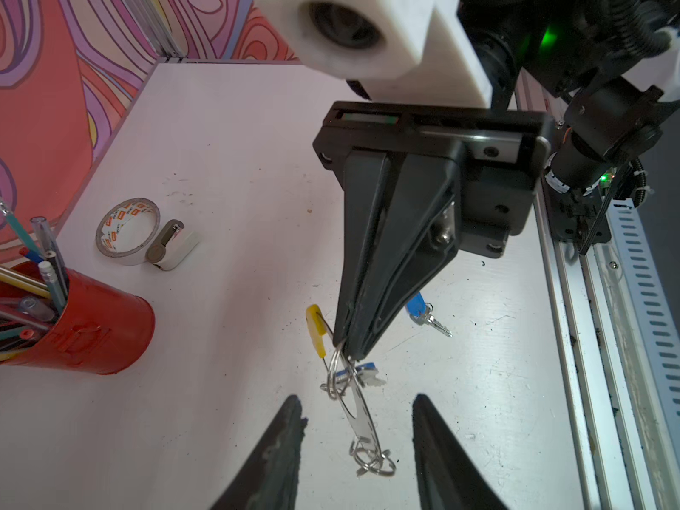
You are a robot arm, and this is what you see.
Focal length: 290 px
Prompt: Estimate the distance that separates the surface at 364,266 and the surface at 63,55.
A: 26.0 inches
B: 45.8 inches
C: 80.4 inches
Response: A: 26.0 inches

Prompt: Estimate the distance that separates the surface at 130,96 and the surface at 100,126.
A: 5.6 inches
B: 3.8 inches
C: 2.5 inches
D: 8.4 inches
Response: B: 3.8 inches

Prompt: Estimate the distance that separates the surface at 334,426 and the surface at 449,372.
A: 5.5 inches
B: 3.0 inches
C: 0.9 inches
D: 1.6 inches
Response: A: 5.5 inches

Prompt: Is the surface at 334,426 less than 20 inches out from the lens?
A: Yes
B: No
Response: A: Yes

